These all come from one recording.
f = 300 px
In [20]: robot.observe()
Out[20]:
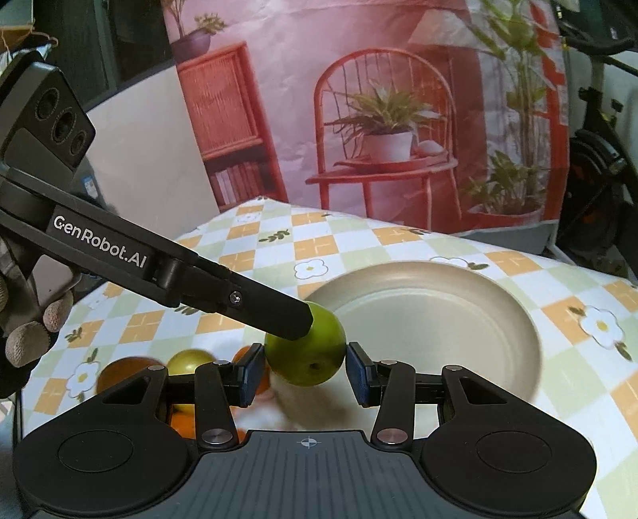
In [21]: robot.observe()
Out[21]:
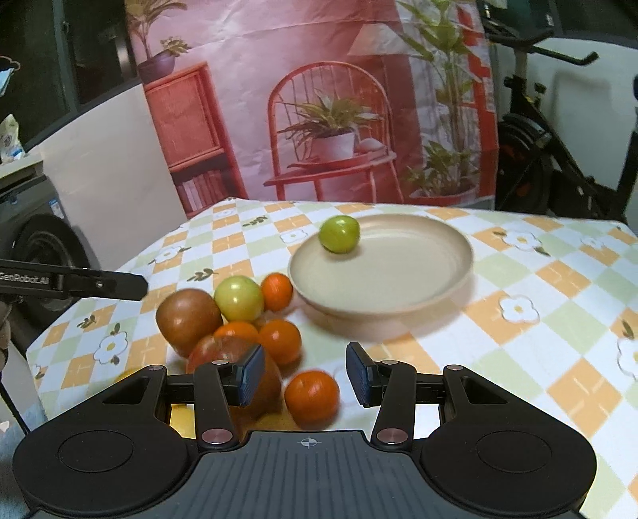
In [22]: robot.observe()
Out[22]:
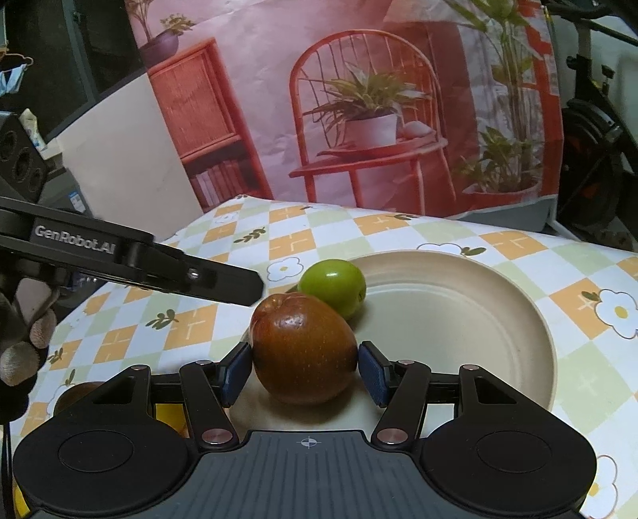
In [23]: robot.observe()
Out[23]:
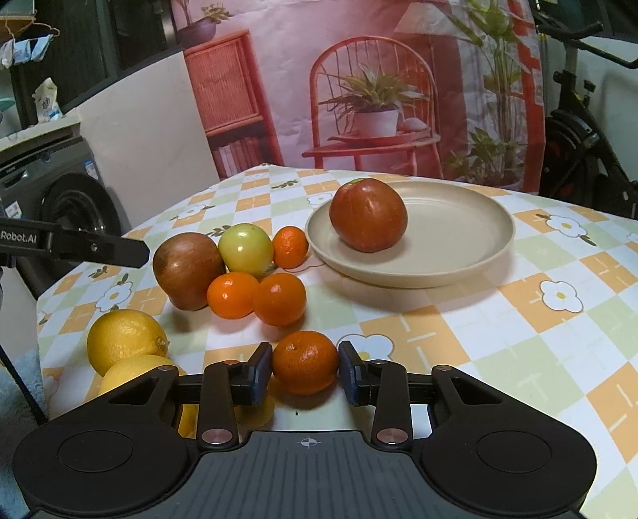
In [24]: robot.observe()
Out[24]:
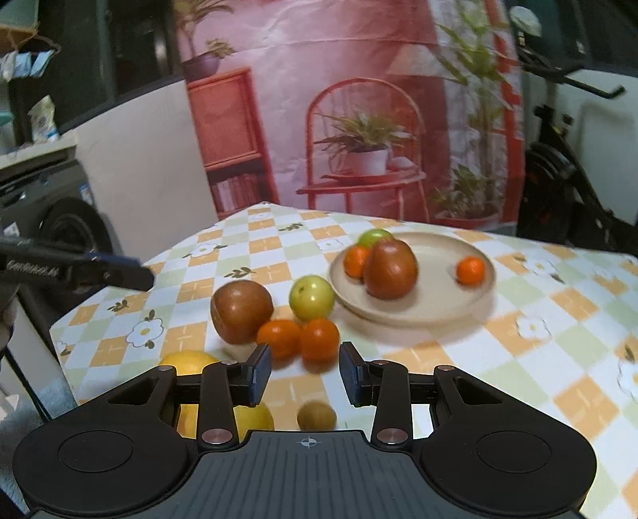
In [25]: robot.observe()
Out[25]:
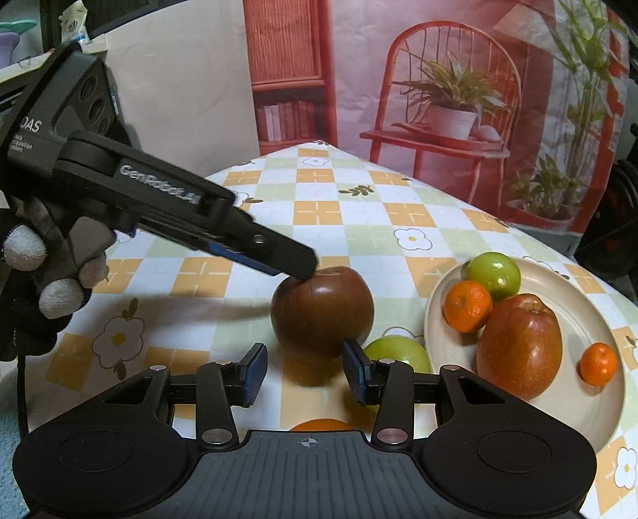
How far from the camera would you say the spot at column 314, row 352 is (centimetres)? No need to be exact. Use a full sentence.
The estimated depth of the spot at column 314, row 352 from the camera is 16 centimeters.
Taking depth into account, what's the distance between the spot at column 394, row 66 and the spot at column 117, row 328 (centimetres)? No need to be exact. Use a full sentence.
A straight line from the spot at column 394, row 66 to the spot at column 117, row 328 would be 77 centimeters long.
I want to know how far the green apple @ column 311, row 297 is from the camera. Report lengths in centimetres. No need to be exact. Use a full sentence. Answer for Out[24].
The depth at the green apple @ column 311, row 297 is 29 centimeters.
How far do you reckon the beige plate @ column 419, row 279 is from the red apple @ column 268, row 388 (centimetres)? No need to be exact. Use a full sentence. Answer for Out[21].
The red apple @ column 268, row 388 lies at a distance from the beige plate @ column 419, row 279 of about 18 centimeters.
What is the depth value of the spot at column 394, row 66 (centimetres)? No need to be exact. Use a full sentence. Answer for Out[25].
Judging by eye, the spot at column 394, row 66 is 57 centimeters from the camera.
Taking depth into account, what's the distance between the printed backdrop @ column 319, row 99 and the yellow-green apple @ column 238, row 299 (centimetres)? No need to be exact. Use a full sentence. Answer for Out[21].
The printed backdrop @ column 319, row 99 and the yellow-green apple @ column 238, row 299 are 79 centimeters apart.
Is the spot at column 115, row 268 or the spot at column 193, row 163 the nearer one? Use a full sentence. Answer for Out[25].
Checking the spot at column 115, row 268 against the spot at column 193, row 163, the one with less depth is the spot at column 115, row 268.
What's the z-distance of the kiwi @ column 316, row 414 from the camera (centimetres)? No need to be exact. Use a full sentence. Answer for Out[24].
The kiwi @ column 316, row 414 has a depth from the camera of 19 centimeters.
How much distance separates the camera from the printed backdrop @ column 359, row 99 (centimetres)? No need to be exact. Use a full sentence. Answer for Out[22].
The depth at the printed backdrop @ column 359, row 99 is 66 centimeters.
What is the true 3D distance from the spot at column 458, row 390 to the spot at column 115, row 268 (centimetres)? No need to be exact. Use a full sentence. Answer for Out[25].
Going straight from the spot at column 458, row 390 to the spot at column 115, row 268 covers 34 centimeters.
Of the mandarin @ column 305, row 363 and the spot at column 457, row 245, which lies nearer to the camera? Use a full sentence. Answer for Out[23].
Of the mandarin @ column 305, row 363 and the spot at column 457, row 245, the shallower in depth is the mandarin @ column 305, row 363.
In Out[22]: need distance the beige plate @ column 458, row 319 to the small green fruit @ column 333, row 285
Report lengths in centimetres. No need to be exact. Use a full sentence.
As the crow flies, the beige plate @ column 458, row 319 to the small green fruit @ column 333, row 285 is 9 centimeters.
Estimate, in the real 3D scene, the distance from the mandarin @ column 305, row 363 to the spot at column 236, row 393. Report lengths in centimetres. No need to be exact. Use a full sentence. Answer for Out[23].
Measured point to point, the mandarin @ column 305, row 363 and the spot at column 236, row 393 are 4 centimeters apart.
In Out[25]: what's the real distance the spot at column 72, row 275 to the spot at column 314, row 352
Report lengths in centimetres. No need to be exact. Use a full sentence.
distance from the spot at column 72, row 275 to the spot at column 314, row 352 is roughly 14 centimeters
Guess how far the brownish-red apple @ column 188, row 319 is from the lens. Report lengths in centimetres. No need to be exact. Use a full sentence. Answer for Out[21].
Relative to the camera, the brownish-red apple @ column 188, row 319 sits at a depth of 23 centimeters.
